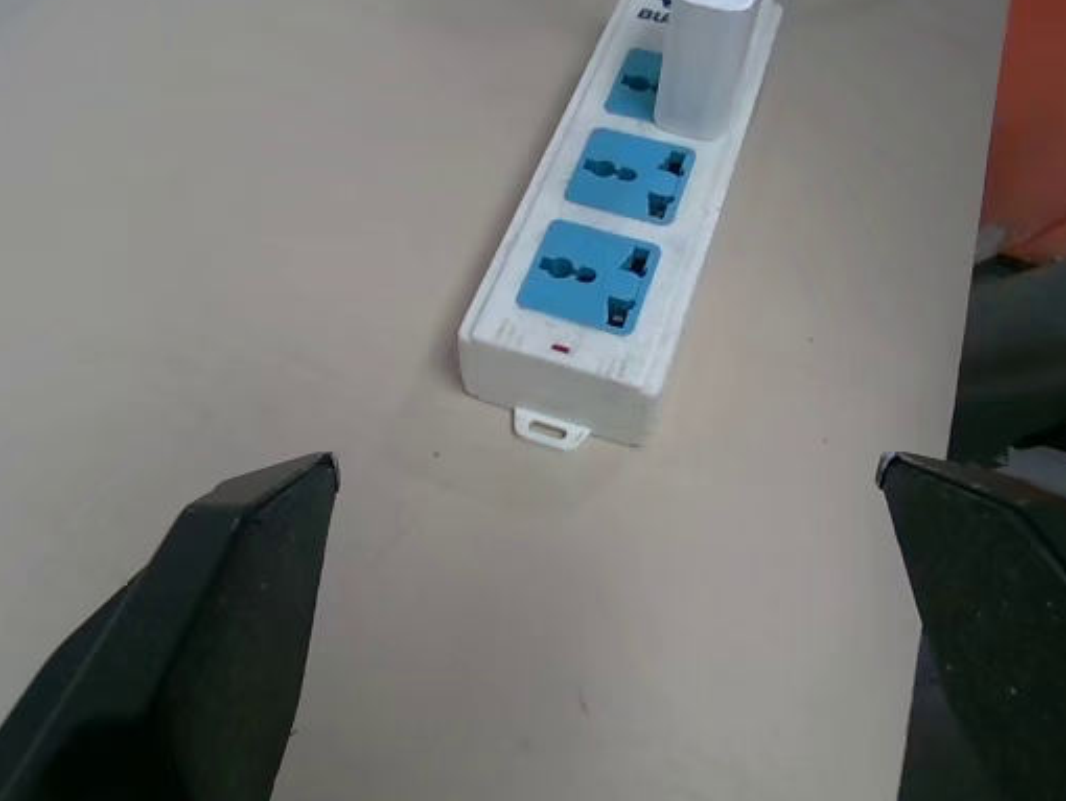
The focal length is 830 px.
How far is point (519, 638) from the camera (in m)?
0.218
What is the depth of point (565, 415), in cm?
24.3
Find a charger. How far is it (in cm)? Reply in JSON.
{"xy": [715, 32], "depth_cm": 22.8}
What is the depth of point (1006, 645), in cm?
7.7
